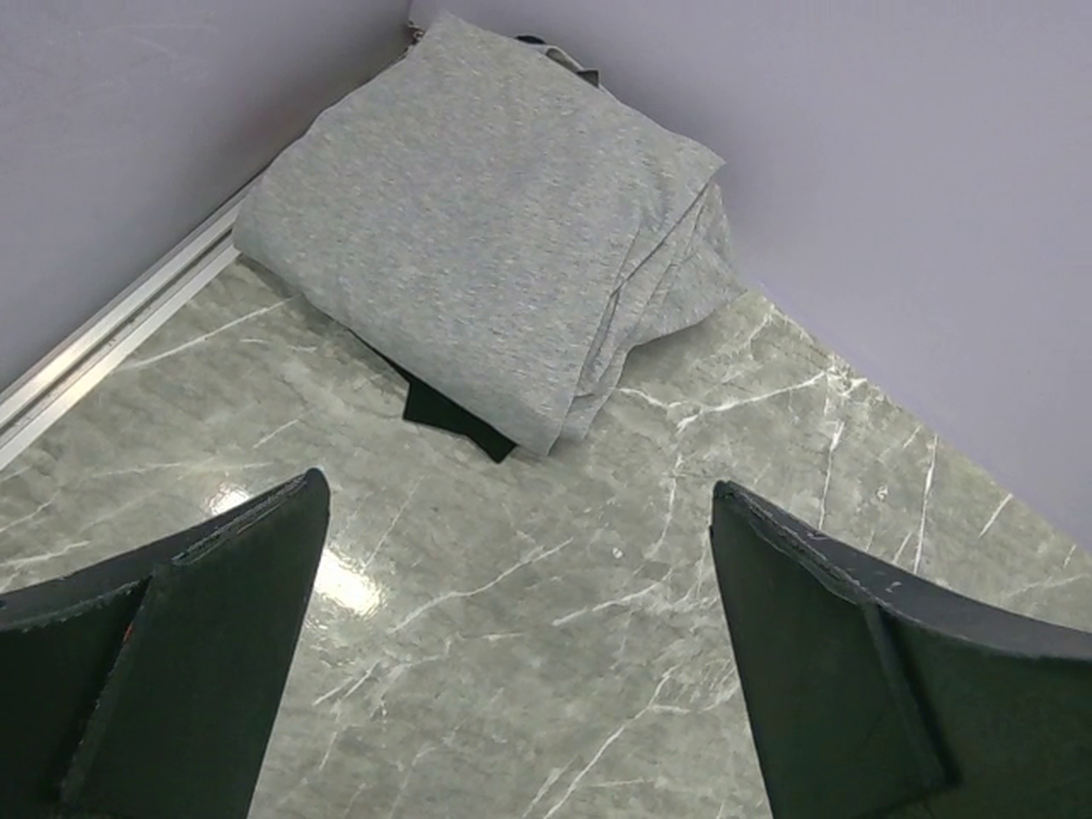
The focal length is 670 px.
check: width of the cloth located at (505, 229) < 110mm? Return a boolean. false
